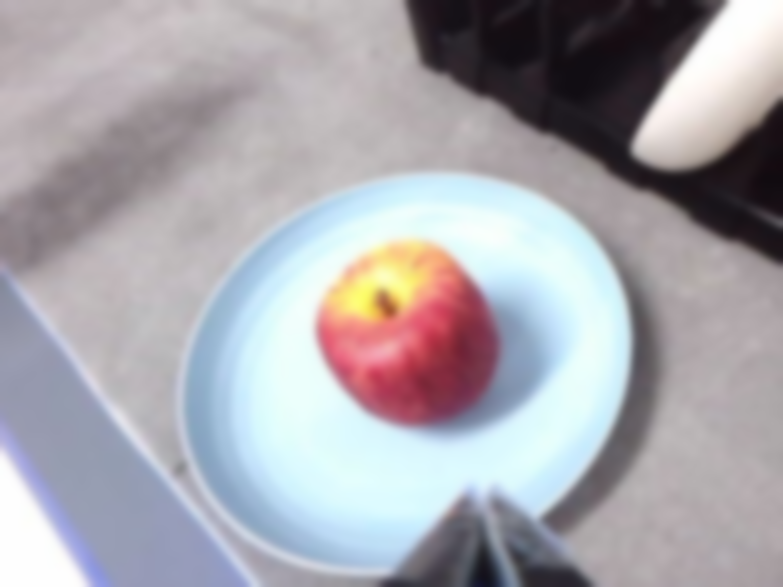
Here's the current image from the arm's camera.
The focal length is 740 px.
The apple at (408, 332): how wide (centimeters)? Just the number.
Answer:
6.5
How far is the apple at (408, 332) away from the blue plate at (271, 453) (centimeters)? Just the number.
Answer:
9.9
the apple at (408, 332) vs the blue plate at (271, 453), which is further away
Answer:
blue plate
